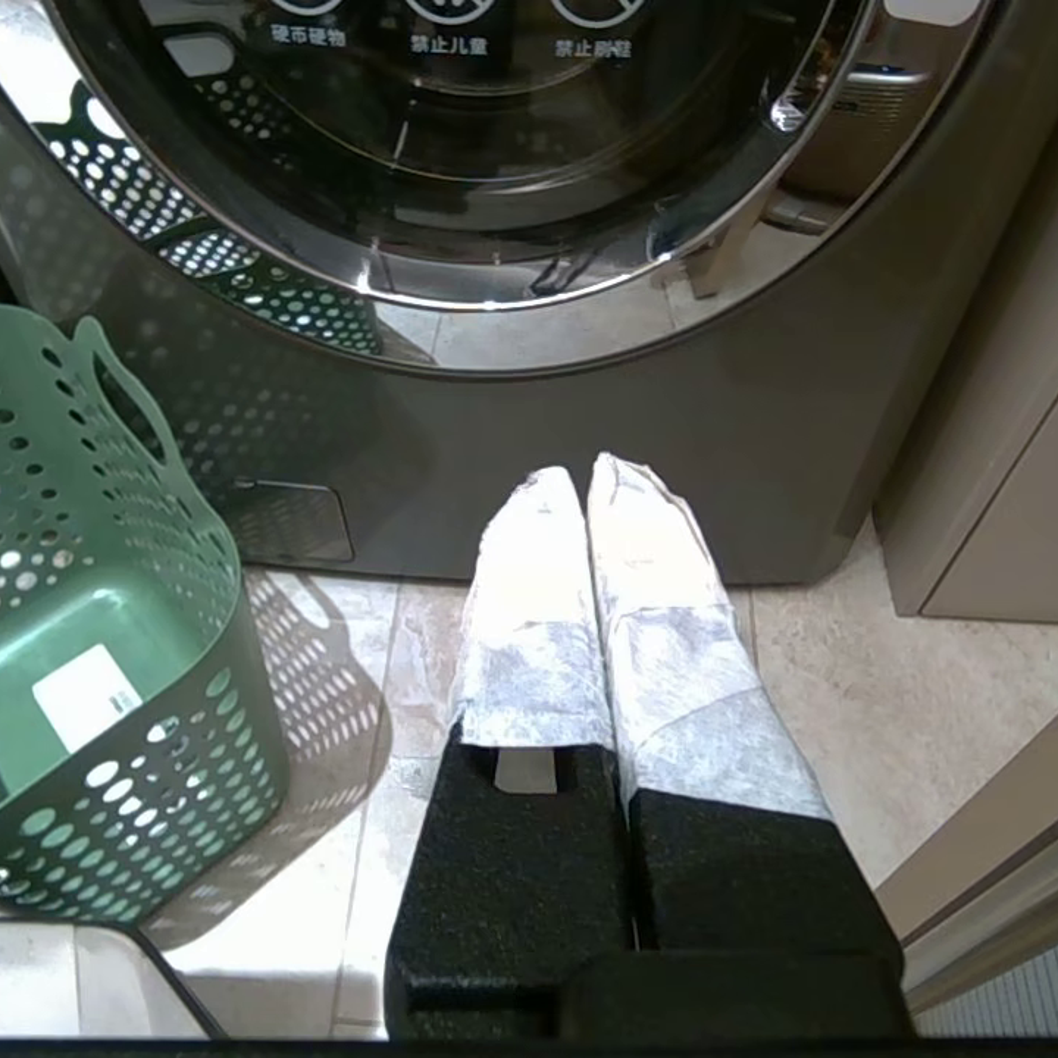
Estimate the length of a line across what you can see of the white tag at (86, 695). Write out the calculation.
Physical size ~ 7.2 cm
Edges: (49, 721), (121, 671)
Size in pixels = sqrt((121 - 49)**2 + (721 - 671)**2) = 88 px
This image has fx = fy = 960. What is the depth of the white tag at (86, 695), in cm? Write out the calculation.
Depth = focal length * physical size / size in pixels = 960 * 7.2 / 88 = 78.5 cm
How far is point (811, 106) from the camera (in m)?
0.507
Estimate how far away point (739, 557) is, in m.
0.843
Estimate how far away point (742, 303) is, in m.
0.607
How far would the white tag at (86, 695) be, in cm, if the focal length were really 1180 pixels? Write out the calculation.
Depth = focal length * physical size / size in pixels = 1180 * 7.2 / 88 = 96.5 cm
